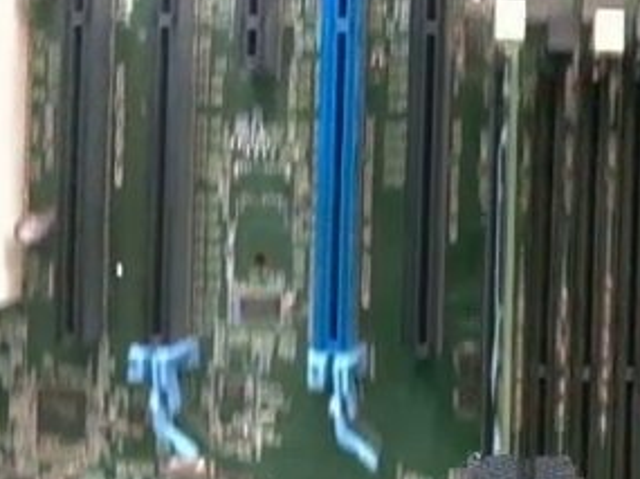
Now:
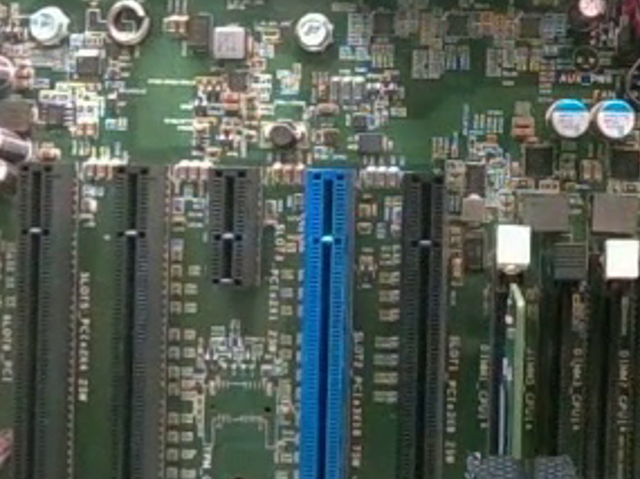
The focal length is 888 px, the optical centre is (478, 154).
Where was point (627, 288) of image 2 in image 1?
[614, 69]
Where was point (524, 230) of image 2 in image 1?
[520, 4]
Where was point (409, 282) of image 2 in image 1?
[416, 69]
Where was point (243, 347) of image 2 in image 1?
[265, 134]
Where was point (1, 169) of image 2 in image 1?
out of view
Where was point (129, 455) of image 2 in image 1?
[161, 228]
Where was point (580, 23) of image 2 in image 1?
out of view
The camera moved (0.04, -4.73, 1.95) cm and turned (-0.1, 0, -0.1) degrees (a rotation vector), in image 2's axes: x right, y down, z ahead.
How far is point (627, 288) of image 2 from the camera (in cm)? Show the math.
Match in image 1: (614, 69)
Lens distortion: small
Corrected for the turn = (614, 69) rotated by (0.1, 0, 0.1) degrees = (614, 68)
Disparity in y = 68 - 288 = -220 px
Pixels from centre = 68 - 154 = -86 px
Depth = (focal length * move down - pixels from centre * move ahead) / disparity = (888 * (-4.73) - (-86) * 1.95) / (-220) = (-4200.24 - (-167.7)) / (-220) = -4032.54 / (-220) = 18.3 cm
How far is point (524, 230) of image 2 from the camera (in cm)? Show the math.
Match in image 1: (520, 4)
Lens distortion: small
Corrected for the turn = (520, 4) rotated by (0.1, 0, 0.1) degrees = (520, 2)
Disparity in y = 2 - 230 = -228 px
Pixels from centre = 2 - 154 = -152 px
Depth = (focal length * move down - pixels from centre * move ahead) / disparity = (888 * (-4.73) - (-152) * 1.95) / (-228) = (-4200.24 - (-296.4)) / (-228) = -3903.84 / (-228) = 17.1 cm
